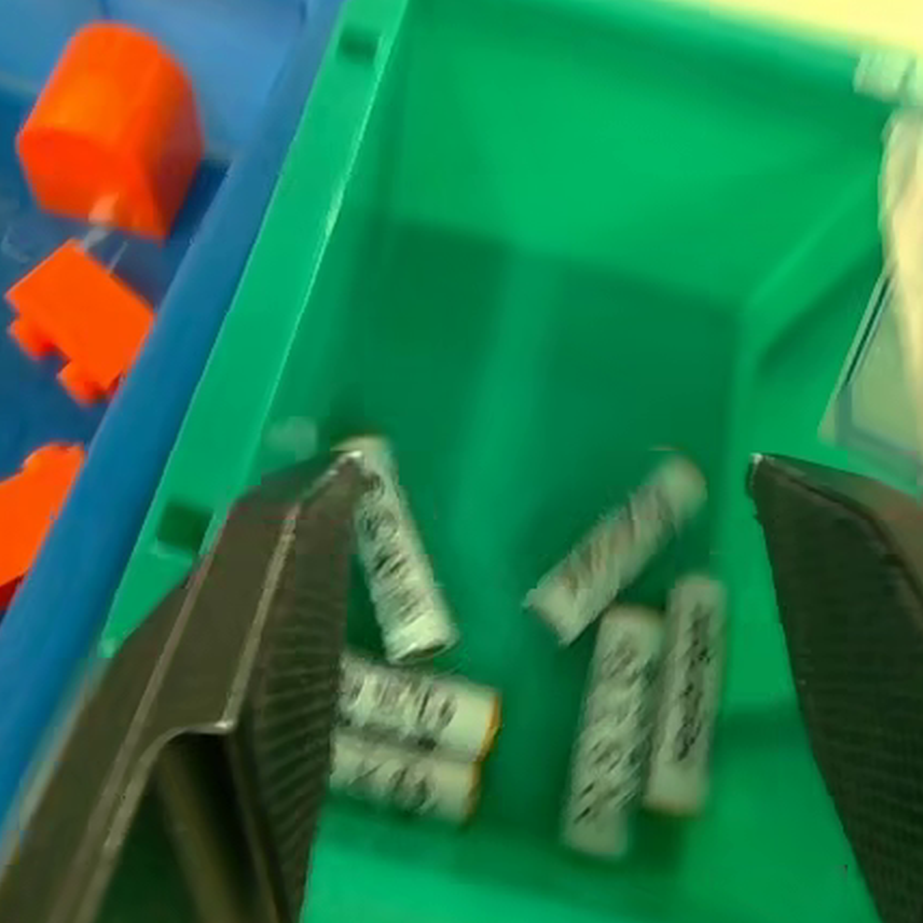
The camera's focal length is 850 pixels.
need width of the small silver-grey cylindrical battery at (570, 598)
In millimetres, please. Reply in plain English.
14 mm wide.
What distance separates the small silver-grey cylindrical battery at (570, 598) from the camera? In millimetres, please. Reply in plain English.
Roughly 180 mm.
